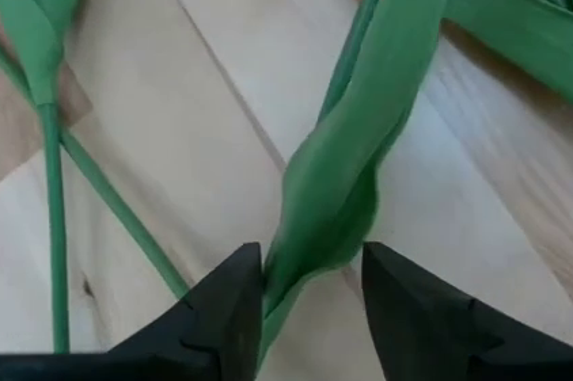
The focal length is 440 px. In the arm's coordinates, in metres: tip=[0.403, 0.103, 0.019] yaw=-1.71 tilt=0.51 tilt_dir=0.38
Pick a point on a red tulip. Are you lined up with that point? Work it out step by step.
Red tulip: pixel (346, 174)
Spot straight below the gripper: (314, 262)
Gap right in the picture ≈ 0.009 m
Gap up in the picture ≈ 0.021 m
Picture right, in the arm's axes = (cos(yaw), sin(yaw)) = (cos(-1.71), sin(-1.71)) = (-0.139, -0.990)
Picture up, in the arm's axes = (-sin(yaw), cos(yaw)) = (0.990, -0.139)
Move = gap right × picture right + gap up × picture up = 0.009 × (-0.139, -0.990) + 0.021 × (0.990, -0.139) = (0.020, -0.012) m
Goal = tip + move = (0.403, 0.103) + (0.020, -0.012) = (0.423, 0.091) m
Length of the move = √(0.020² + (-0.012)²) = 0.023 m
Lined up (within 0.02 m)? 0.023 ≥ 0.02, so no
